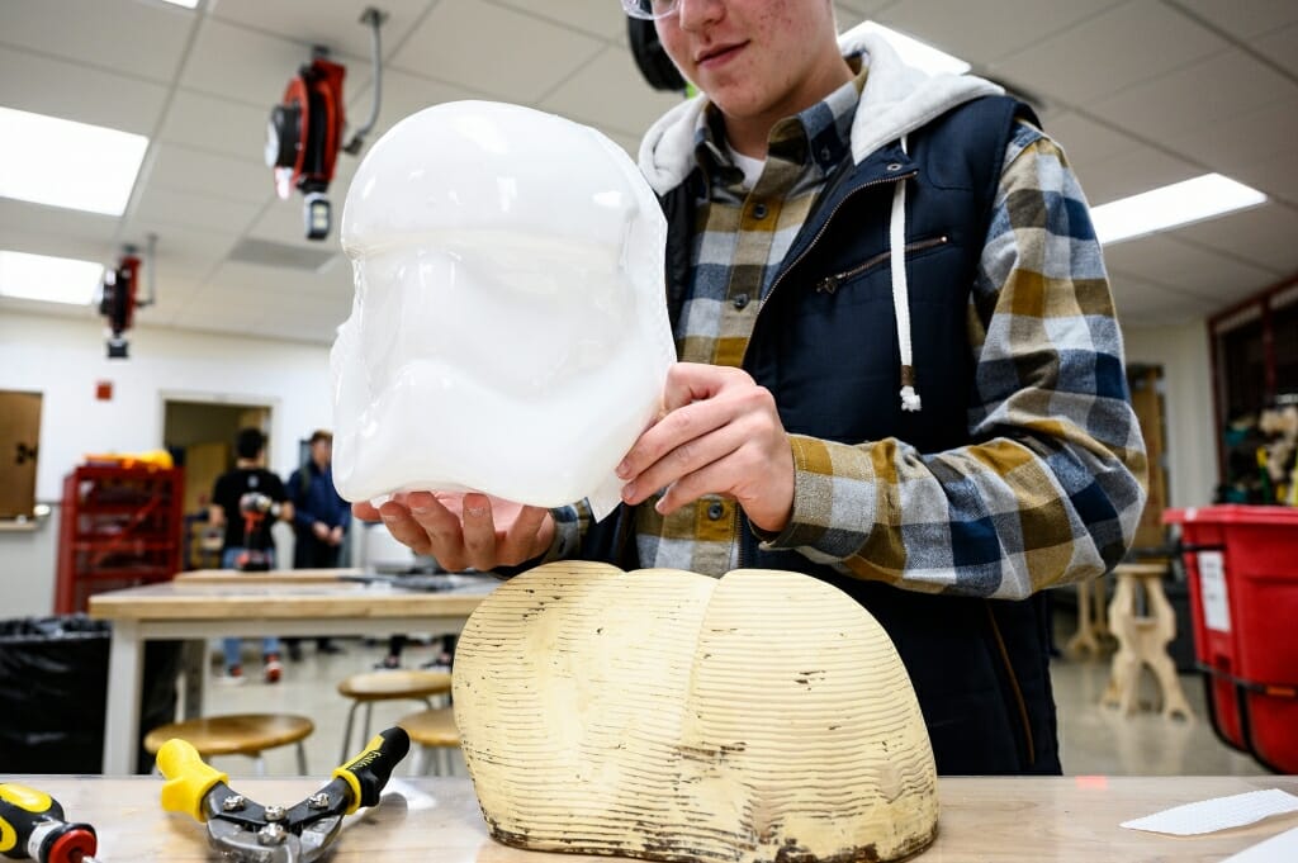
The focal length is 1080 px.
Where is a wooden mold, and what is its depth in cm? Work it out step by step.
Pixel: (691, 717)
Endpoints: (453, 683), (932, 757)
Span in pixels = √((932 − 453)² + (757 − 683)²) = 485 px
Actual span ≈ 34.2 cm
Distance from the camera = focal length × actual span / span in pixels = 1080 × 34.2 / 485 = 76.2 cm
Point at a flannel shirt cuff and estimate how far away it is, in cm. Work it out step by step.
Pixel: (827, 499)
Endpoints: (816, 559), (839, 444)
Span in pixels = √((839 − 816)² + (559 − 444)²) = 117 px
Actual span ≈ 9.0 cm
Distance from the camera = focal length × actual span / span in pixels = 1080 × 9.0 / 117 = 83.1 cm
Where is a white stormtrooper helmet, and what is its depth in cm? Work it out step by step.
Pixel: (497, 312)
Endpoints: (478, 491), (517, 105)
Span in pixels = √((517 − 478)² + (491 − 105)²) = 388 px
Actual span ≈ 27.1 cm
Distance from the camera = focal length × actual span / span in pixels = 1080 × 27.1 / 388 = 75.4 cm
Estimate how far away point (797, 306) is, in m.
1.016
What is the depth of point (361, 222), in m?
0.755
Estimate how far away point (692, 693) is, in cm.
75.0
